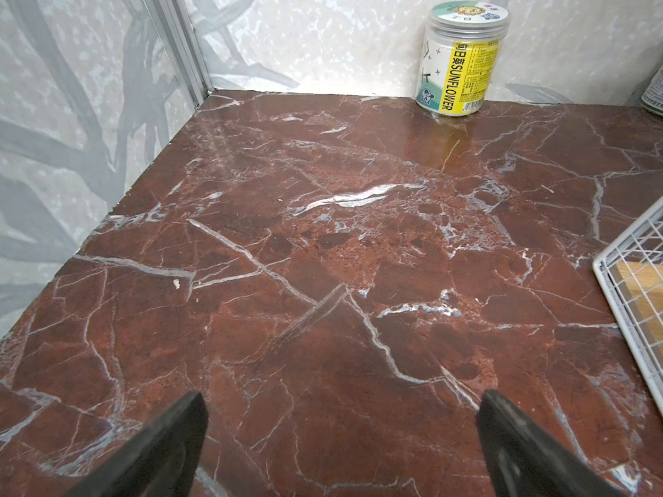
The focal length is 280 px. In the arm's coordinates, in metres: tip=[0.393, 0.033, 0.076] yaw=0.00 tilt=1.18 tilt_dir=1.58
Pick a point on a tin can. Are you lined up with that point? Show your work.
Tin can: at (464, 26)
Spot straight below the gripper: (343, 438)
Gap right in the picture ≈ 0.122 m
Gap up in the picture ≈ 0.307 m
Picture right, in the arm's axes = (cos(yaw), sin(yaw)) = (cos(0.00), sin(0.00)) = (1.000, 0.000)
Picture up, in the arm's axes = (-sin(yaw), cos(yaw)) = (0.000, 1.000)
Move = gap right × picture right + gap up × picture up = 0.122 × (1.000, 0.000) + 0.307 × (0.000, 1.000) = (0.122, 0.307) m
New position = tip + move = (0.393, 0.033) + (0.122, 0.307) = (0.515, 0.340) m
Distance to move = √(0.122² + 0.307²) = 0.330 m
Lined up (within 0.02 m)? 0.330 ≥ 0.02, so no
